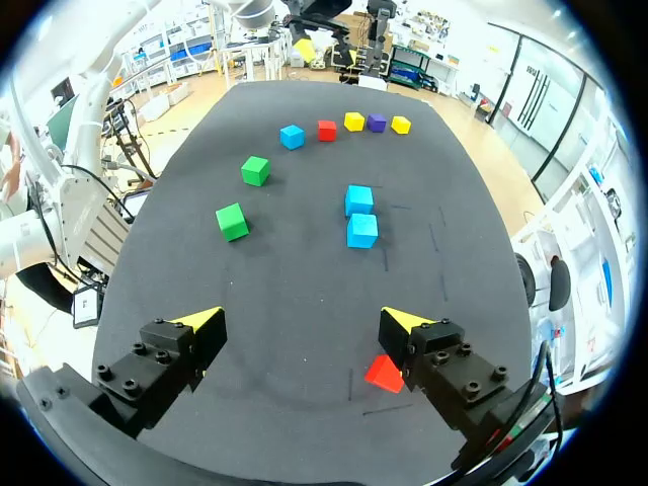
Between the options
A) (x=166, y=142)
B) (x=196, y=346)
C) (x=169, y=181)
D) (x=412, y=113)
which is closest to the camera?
(x=196, y=346)

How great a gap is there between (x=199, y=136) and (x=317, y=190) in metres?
0.299

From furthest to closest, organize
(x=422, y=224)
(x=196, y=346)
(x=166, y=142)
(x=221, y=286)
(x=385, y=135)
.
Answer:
(x=166, y=142) → (x=385, y=135) → (x=422, y=224) → (x=221, y=286) → (x=196, y=346)

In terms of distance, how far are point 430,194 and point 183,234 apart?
1.274ft

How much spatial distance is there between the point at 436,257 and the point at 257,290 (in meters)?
0.235

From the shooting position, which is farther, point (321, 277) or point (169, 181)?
point (169, 181)

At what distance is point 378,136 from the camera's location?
15.75 inches

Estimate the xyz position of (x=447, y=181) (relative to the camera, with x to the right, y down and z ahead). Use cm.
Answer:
(26.4, -10.5, 34.3)

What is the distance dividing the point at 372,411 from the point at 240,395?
0.135 metres

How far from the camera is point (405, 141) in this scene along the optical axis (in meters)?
0.402

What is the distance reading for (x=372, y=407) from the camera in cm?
16.0

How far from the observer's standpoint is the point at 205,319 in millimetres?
84

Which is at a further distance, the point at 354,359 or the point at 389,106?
the point at 389,106

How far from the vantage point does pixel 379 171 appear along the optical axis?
0.338m

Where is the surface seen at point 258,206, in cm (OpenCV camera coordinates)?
(-7.0, -4.1, 28.5)

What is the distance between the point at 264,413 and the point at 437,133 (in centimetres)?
66.4

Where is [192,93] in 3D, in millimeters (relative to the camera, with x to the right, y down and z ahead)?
(-1765, -2153, 2336)

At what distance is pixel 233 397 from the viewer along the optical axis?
161mm

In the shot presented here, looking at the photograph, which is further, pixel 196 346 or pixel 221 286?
pixel 221 286

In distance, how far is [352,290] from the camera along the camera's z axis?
23.1cm

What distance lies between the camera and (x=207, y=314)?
0.089 meters

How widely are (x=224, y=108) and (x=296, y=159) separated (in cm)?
30.1

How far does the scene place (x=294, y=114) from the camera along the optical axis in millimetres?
428
